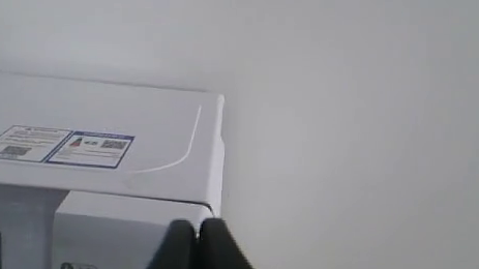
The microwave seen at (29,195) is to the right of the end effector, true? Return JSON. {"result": false}
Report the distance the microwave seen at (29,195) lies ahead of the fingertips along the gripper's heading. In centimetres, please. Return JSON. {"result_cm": 15.0}
